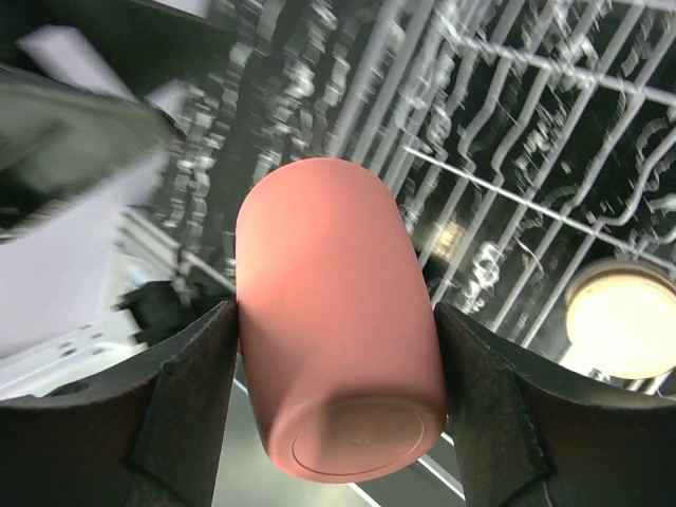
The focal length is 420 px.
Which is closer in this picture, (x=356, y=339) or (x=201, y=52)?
(x=356, y=339)

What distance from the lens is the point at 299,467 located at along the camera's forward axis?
0.12 metres

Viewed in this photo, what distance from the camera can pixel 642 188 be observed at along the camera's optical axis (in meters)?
0.33

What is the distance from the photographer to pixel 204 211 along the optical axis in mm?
627

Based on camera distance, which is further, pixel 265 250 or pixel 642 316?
pixel 642 316

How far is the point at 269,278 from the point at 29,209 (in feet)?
0.36

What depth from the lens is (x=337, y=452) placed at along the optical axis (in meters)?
0.12

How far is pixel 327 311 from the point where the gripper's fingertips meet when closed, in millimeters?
34

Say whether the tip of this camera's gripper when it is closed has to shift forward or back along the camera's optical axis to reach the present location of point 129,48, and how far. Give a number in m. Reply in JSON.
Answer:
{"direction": "forward", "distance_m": 0.069}

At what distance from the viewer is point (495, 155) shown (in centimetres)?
39.6

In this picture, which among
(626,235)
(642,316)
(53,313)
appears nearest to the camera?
(642,316)

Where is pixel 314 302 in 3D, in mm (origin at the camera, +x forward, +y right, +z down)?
(117, -8, 13)

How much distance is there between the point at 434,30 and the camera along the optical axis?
16.71 inches

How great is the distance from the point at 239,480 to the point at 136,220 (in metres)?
0.46

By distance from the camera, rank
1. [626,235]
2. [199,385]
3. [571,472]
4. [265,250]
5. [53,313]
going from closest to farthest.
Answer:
[571,472] < [199,385] < [265,250] < [626,235] < [53,313]

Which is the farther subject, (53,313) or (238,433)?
(53,313)

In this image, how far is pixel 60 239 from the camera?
680 millimetres

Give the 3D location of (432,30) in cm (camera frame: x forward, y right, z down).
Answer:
(42.6, 9.4, -23.6)

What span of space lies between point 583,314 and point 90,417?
27.9cm

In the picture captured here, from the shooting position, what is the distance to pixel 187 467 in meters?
0.10

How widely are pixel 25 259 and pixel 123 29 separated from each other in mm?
601

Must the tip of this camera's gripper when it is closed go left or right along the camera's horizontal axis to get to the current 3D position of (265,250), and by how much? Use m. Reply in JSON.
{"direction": "left", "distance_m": 0.024}

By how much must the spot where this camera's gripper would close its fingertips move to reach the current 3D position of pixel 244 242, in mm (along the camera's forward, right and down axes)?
(2, -34, -25)

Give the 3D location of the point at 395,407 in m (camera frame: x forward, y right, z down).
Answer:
(0.107, 0.014, 0.039)

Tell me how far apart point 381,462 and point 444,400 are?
0.03 metres

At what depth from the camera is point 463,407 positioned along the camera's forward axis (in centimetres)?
11.4

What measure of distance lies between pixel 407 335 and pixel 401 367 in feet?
0.03
